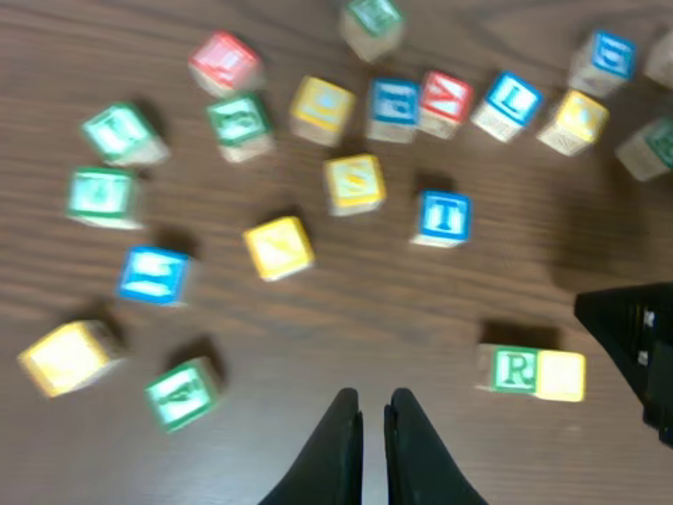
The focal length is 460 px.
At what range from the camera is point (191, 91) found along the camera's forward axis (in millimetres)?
323

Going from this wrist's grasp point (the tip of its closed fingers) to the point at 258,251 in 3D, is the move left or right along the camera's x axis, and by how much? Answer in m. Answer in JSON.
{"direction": "left", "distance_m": 0.053}

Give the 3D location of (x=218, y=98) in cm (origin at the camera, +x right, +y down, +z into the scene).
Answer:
(-8.2, -10.7, 32.3)

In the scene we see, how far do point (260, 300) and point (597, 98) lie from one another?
0.986ft

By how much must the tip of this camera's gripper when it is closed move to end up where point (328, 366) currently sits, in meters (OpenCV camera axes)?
(-0.011, 0.042, 0.207)

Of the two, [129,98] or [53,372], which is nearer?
[53,372]

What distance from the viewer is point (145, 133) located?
285mm

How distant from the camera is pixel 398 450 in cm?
6.8

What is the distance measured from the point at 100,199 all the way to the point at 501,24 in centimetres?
31.3

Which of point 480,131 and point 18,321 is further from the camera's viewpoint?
point 480,131

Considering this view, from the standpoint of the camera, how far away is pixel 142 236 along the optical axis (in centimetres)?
30.7

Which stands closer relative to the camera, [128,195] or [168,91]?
[128,195]

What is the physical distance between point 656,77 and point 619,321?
23.1 centimetres

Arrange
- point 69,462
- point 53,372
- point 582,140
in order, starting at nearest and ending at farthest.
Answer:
point 53,372 → point 69,462 → point 582,140

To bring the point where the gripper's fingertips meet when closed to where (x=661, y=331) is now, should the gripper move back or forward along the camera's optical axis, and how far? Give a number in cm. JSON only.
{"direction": "forward", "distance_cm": 9.9}

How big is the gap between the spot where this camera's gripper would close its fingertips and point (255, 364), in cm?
21.6

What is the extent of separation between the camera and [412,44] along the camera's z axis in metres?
0.339

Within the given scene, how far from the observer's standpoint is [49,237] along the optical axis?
0.303 meters

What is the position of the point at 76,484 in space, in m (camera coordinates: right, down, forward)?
(-0.156, 0.140, 0.284)

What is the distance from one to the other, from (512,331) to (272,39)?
0.887 feet

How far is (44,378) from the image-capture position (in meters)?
0.263

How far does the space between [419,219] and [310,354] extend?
11.3 cm

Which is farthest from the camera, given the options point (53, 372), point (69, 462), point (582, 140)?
point (582, 140)

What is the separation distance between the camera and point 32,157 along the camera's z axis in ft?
1.018

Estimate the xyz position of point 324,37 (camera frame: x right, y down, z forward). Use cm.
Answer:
(-0.8, -15.8, 33.6)

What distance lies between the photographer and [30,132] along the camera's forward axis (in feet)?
1.026

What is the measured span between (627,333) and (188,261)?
9.94 inches
